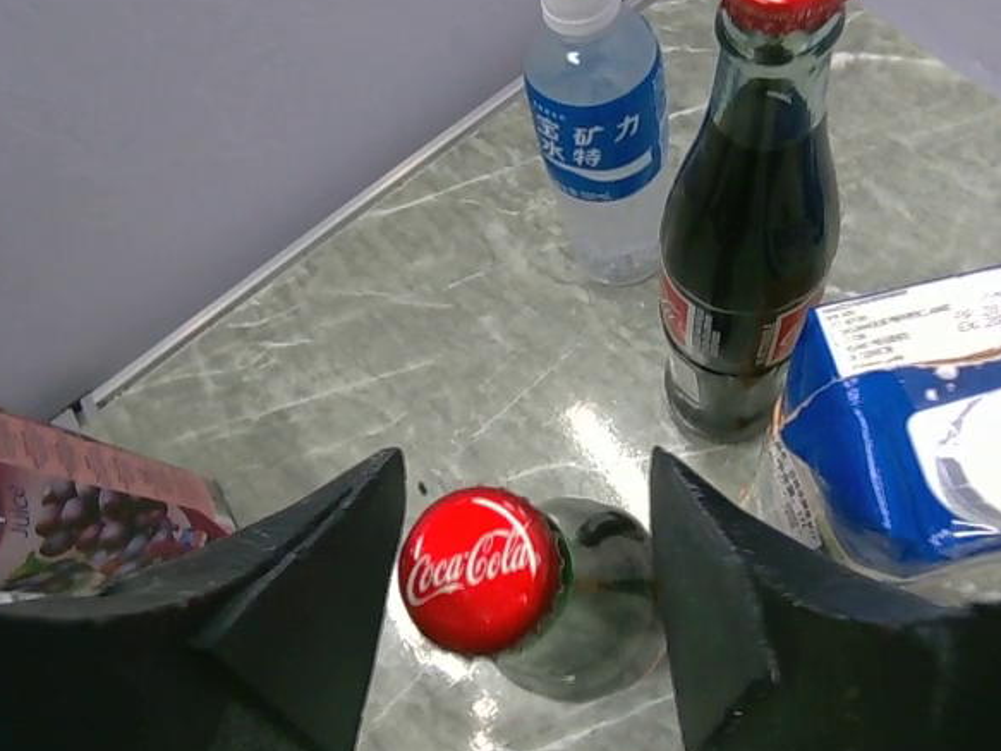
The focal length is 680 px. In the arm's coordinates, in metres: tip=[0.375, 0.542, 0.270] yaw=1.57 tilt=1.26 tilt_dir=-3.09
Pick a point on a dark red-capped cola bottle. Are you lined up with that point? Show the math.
Dark red-capped cola bottle: pixel (539, 588)
Spot straight below the gripper: (553, 501)
Error right in the image ≈ 0.011 m (measured parallel to the ground, though from here the point appears left of the landing spot)
Error up in the image ≈ -0.029 m
Image right, in the arm's axes = (cos(yaw), sin(yaw)) = (cos(1.57), sin(1.57)) = (0.001, 1.000)
Image up, in the arm's axes = (-sin(yaw), cos(yaw)) = (-1.000, 0.001)
Move = error right * image right + error up * image up = 0.011 * (0.001, 1.000) + (-0.029) * (-1.000, 0.001) = (0.029, 0.011) m
Target = tip + move = (0.375, 0.542) + (0.029, 0.011) = (0.404, 0.553) m
Distance to move = sqrt(0.029^2 + 0.011^2) = 0.031 m
Lined up (within 0.02 m)? 0.031 >= 0.02, so no
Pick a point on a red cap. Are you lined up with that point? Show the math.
Red cap: pixel (478, 571)
Spot straight below the gripper: (553, 501)
Error right in the image ≈ 0.002 m
Error up in the image ≈ -0.027 m
Image right, in the arm's axes = (cos(yaw), sin(yaw)) = (cos(1.57), sin(1.57)) = (0.001, 1.000)
Image up, in the arm's axes = (-sin(yaw), cos(yaw)) = (-1.000, 0.001)
Move = error right * image right + error up * image up = 0.002 * (0.001, 1.000) + (-0.027) * (-1.000, 0.001) = (0.027, 0.002) m
Target = tip + move = (0.375, 0.542) + (0.027, 0.002) = (0.402, 0.544) m
Distance to move = sqrt(0.027^2 + 0.002^2) = 0.027 m
Lined up (within 0.02 m)? 0.027 >= 0.02, so no
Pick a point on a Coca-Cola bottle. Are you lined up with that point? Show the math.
Coca-Cola bottle: pixel (749, 231)
Spot straight below the gripper: (553, 501)
Error right in the image ≈ 0.060 m
Error up in the image ≈ 0.078 m
Image right, in the arm's axes = (cos(yaw), sin(yaw)) = (cos(1.57), sin(1.57)) = (0.001, 1.000)
Image up, in the arm's axes = (-sin(yaw), cos(yaw)) = (-1.000, 0.001)
Move = error right * image right + error up * image up = 0.060 * (0.001, 1.000) + 0.078 * (-1.000, 0.001) = (-0.078, 0.060) m
Target = tip + move = (0.375, 0.542) + (-0.078, 0.060) = (0.297, 0.602) m
Distance to move = sqrt((-0.078)^2 + 0.060^2) = 0.098 m
Lined up (within 0.02 m)? 0.098 >= 0.02, so no
